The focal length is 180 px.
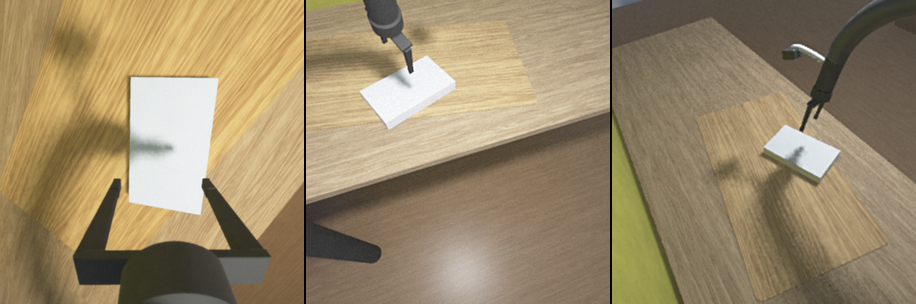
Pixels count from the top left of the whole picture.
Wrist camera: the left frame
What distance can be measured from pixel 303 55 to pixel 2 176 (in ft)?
2.06

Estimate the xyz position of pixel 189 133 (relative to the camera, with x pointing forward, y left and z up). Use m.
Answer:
(0.275, -0.057, 0.027)

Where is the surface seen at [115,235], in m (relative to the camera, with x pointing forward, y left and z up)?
(0.394, 0.080, -0.183)

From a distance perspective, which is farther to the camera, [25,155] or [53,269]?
[53,269]

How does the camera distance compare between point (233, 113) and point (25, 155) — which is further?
point (25, 155)

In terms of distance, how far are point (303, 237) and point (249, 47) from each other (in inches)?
52.77

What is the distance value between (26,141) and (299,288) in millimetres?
1743

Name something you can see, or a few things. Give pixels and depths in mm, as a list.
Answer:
- box (170, 141): 284 mm

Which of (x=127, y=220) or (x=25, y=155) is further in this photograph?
(x=25, y=155)

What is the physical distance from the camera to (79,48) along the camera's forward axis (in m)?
0.32

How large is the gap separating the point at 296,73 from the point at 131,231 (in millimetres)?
392

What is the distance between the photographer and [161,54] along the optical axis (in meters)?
0.29

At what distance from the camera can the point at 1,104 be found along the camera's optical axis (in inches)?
15.36

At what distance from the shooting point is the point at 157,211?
355mm

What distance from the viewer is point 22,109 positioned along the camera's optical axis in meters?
0.38

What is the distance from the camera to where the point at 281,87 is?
258 millimetres

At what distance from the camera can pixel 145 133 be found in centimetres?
29.2

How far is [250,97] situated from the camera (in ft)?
0.89
